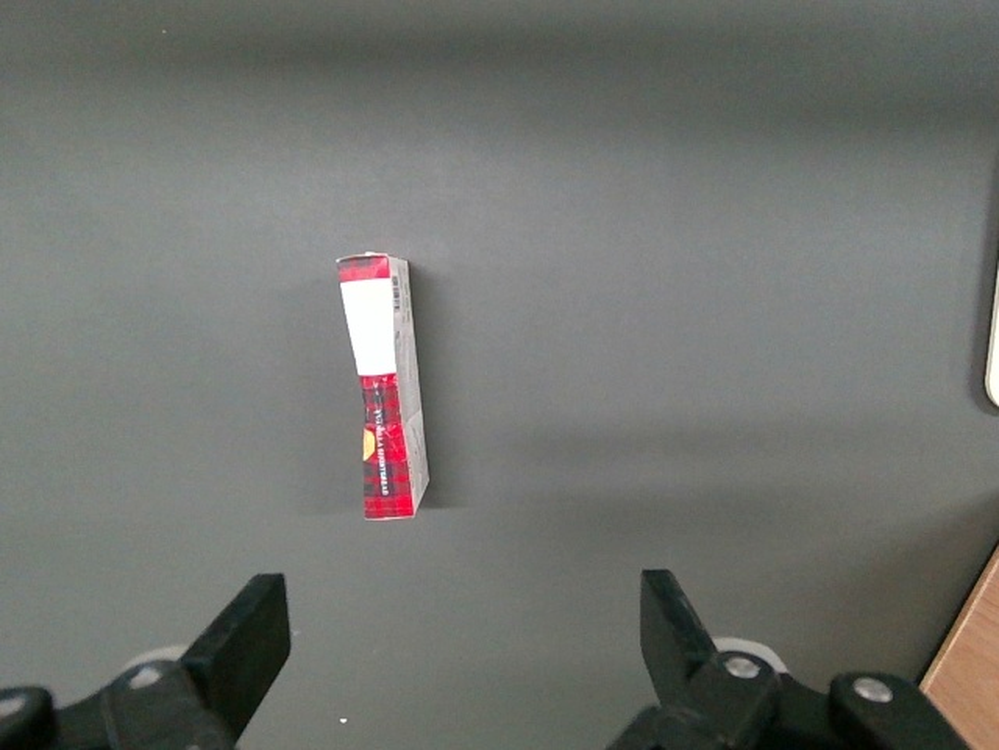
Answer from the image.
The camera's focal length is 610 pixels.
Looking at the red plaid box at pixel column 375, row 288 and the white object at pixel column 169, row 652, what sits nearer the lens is the red plaid box.
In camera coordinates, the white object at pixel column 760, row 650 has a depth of 584 mm.
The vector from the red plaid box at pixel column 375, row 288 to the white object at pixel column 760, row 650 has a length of 496 mm.
